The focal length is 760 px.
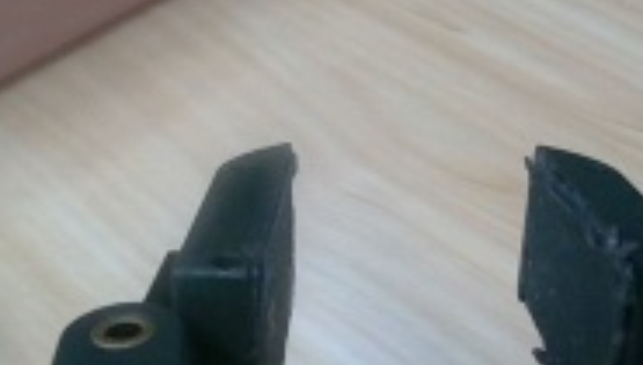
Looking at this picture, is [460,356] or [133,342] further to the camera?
[460,356]

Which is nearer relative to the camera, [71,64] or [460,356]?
[460,356]

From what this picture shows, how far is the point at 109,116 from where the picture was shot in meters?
0.315

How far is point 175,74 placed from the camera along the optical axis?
33.0cm

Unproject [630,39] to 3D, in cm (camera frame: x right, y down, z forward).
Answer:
(13.9, -6.4, 33.5)

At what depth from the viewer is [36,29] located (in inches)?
12.66

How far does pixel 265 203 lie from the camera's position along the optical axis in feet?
0.280

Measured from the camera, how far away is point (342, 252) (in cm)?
26.6

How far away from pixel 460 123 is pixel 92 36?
173 mm

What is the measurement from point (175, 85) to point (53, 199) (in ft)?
0.240

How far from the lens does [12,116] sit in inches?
12.47

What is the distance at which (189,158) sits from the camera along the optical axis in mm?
297

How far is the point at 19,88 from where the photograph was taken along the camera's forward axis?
0.328 meters

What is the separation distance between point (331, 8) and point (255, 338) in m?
0.301

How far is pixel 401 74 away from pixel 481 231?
0.088 metres

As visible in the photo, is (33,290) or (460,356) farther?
(33,290)

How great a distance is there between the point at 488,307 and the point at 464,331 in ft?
0.041

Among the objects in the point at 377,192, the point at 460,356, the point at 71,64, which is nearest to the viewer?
the point at 460,356

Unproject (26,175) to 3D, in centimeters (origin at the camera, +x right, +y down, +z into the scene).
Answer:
(-11.5, -0.3, 29.5)

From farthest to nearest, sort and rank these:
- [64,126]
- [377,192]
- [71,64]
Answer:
[71,64] > [64,126] > [377,192]

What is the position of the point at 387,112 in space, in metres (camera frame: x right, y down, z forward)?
(0.027, -0.029, 0.310)

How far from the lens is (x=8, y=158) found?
301 millimetres

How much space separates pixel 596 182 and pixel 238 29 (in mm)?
279
